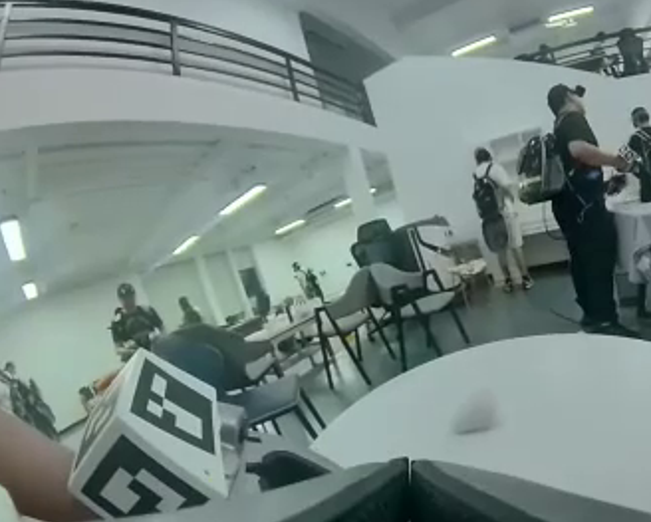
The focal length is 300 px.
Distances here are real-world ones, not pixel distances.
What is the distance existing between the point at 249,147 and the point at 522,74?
372.7 cm

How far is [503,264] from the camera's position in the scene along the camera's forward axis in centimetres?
317.5

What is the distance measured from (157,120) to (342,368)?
2.61 meters

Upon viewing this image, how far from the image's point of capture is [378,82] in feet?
15.34

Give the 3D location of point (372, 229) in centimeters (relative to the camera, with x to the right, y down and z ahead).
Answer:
(42.8, -30.4, 283.9)

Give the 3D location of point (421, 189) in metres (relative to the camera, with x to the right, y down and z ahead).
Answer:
(1.414, -1.122, 4.426)

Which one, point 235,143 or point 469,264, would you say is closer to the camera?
point 469,264

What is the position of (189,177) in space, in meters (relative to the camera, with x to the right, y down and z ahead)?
(-1.805, -1.110, 4.047)

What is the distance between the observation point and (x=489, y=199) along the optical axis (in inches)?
121.69

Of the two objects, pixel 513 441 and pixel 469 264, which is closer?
pixel 513 441

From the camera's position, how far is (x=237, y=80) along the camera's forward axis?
3346 millimetres

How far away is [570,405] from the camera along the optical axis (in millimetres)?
226

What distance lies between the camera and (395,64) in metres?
4.41

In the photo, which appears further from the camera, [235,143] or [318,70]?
[318,70]

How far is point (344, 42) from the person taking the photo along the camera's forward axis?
584.9 centimetres

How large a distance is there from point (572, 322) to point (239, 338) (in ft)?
7.57

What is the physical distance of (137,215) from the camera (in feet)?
14.76

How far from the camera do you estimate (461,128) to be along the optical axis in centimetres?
389.0

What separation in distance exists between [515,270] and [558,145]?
6.963 feet

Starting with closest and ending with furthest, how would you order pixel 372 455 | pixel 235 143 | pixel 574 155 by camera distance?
1. pixel 372 455
2. pixel 574 155
3. pixel 235 143

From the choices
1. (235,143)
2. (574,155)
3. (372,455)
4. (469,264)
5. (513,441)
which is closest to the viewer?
(513,441)

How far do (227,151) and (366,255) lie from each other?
2321 mm

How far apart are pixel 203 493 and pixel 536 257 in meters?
4.47
